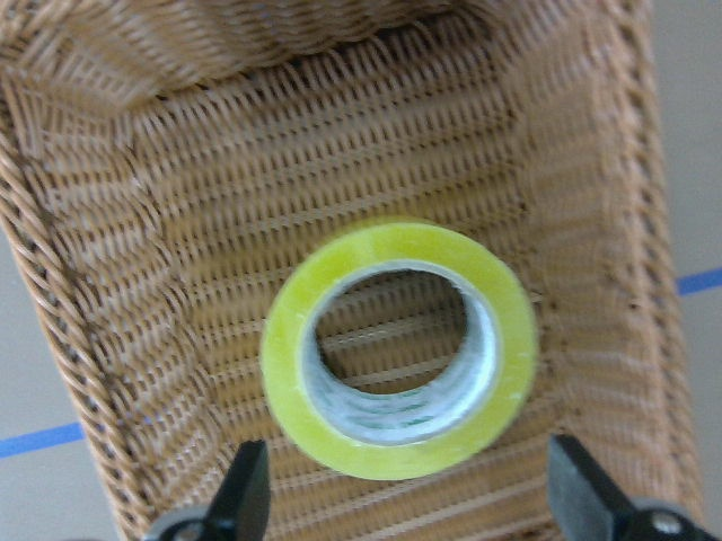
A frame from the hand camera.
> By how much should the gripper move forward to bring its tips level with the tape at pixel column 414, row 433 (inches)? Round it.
Approximately 2 inches
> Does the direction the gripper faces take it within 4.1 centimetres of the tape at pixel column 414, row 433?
Yes
